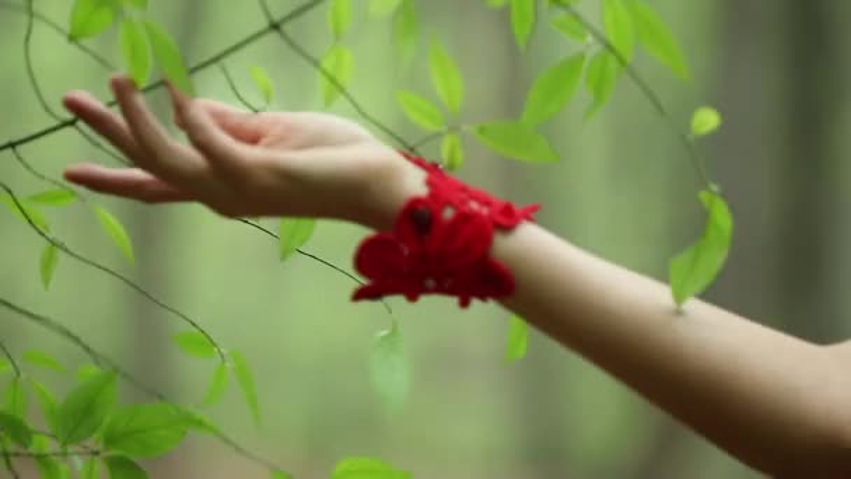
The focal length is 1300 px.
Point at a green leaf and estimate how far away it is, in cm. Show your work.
Position in the image: (703, 252)
Edges: (679, 306), (725, 202)
Apparent size = √((725 − 679)² + (306 − 202)²) = 114 px
True size ≈ 5.1 cm
Distance = focal length × true size ÷ apparent size = 1300 × 5.1 ÷ 114 = 58.2 cm
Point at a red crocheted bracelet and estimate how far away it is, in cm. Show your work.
Position in the image: (441, 244)
Edges: (354, 293), (538, 205)
Apparent size = √((538 − 354)² + (293 − 205)²) = 204 px
True size ≈ 9.2 cm
Distance = focal length × true size ÷ apparent size = 1300 × 9.2 ÷ 204 = 58.6 cm
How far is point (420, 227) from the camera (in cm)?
59.0
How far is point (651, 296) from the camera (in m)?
0.62
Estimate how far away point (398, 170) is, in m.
0.60
